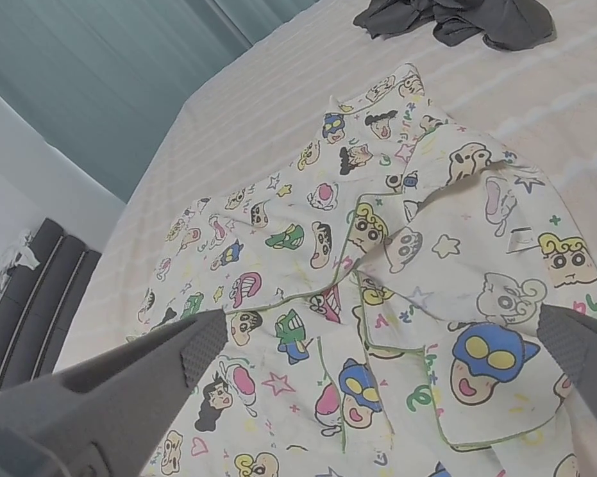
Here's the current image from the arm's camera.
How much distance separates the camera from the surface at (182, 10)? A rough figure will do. Around 1.42 metres
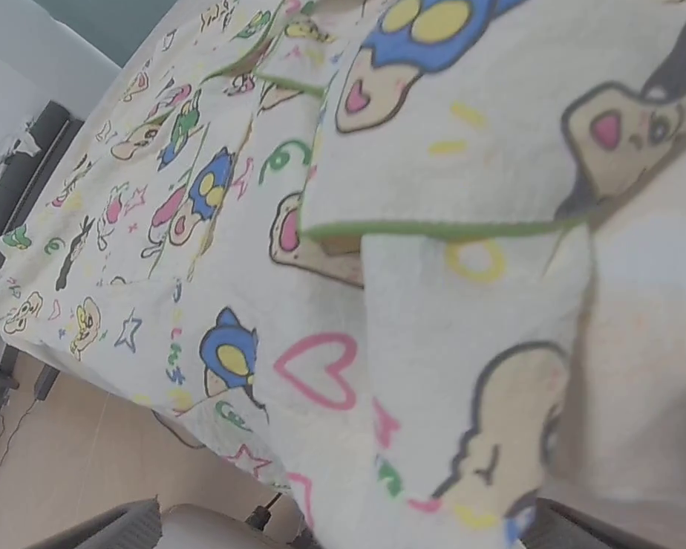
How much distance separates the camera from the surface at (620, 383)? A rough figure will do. Around 0.07 metres
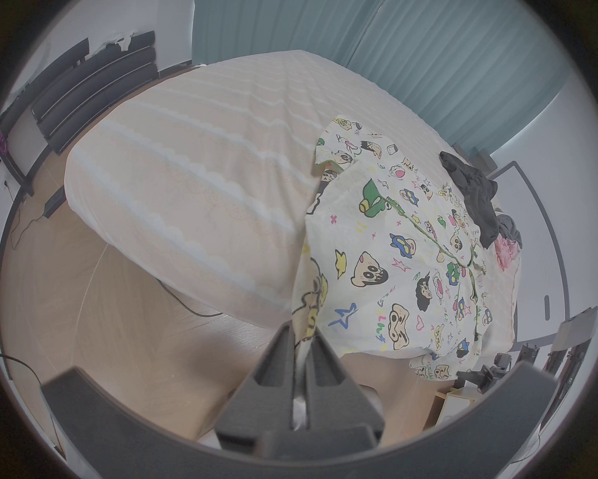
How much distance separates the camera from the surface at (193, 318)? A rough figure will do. Around 0.45 metres
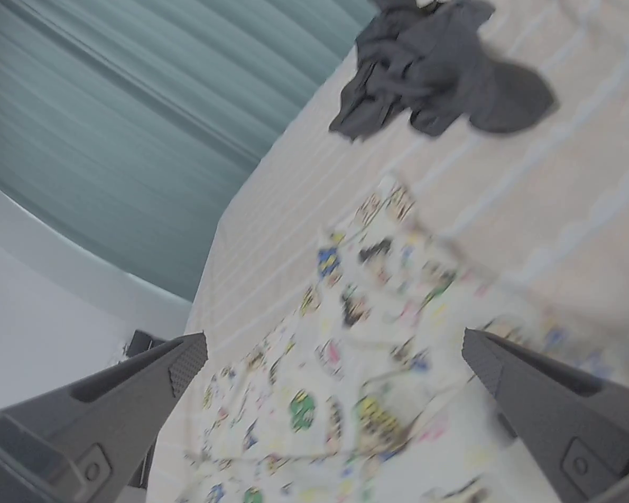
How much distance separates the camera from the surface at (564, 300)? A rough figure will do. Around 0.13 metres
